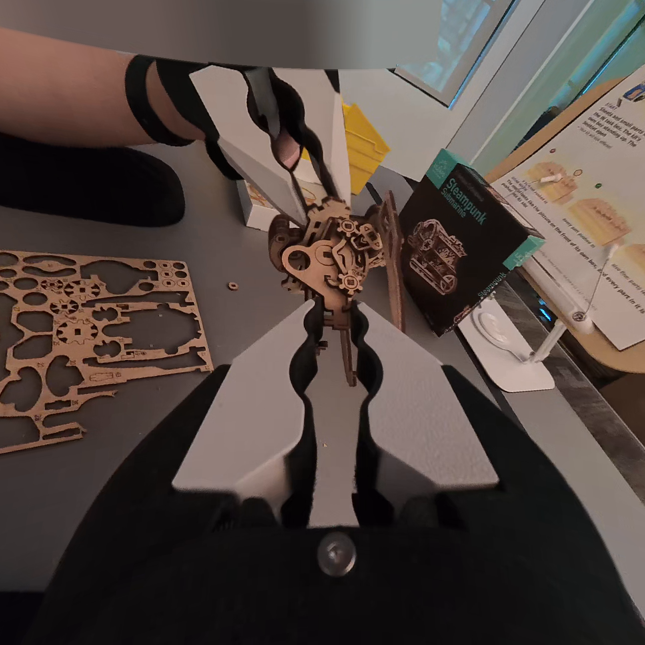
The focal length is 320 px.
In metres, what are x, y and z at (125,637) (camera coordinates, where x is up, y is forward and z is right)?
(-0.041, 0.043, -0.025)

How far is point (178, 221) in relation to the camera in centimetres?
37.6

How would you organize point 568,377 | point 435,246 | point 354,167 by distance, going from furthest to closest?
point 568,377
point 354,167
point 435,246

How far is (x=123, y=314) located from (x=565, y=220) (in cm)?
49.1

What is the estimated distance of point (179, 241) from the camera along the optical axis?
0.35m

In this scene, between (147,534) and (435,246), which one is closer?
(147,534)

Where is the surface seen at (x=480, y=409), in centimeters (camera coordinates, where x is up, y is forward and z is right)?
(-2.2, 7.8, 4.0)

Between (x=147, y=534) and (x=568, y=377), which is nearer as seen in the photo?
(x=147, y=534)

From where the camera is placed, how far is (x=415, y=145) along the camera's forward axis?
125.11 inches

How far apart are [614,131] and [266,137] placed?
46.0 centimetres

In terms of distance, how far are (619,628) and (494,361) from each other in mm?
473

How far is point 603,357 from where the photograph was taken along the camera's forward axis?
321 millimetres

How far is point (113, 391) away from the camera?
0.23 metres

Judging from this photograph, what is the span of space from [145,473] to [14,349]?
8.97 inches

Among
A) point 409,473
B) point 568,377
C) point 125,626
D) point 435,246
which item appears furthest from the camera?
point 568,377

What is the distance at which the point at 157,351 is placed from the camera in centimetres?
26.0

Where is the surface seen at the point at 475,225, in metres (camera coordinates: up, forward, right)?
(0.121, 0.390, 0.191)

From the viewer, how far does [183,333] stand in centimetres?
28.4

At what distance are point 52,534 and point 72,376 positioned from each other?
9.5 cm

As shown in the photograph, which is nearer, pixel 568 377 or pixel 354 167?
pixel 354 167

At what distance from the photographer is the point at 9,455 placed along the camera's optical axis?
18.9cm

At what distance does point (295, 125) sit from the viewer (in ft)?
0.62

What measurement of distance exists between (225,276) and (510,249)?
1.039 ft
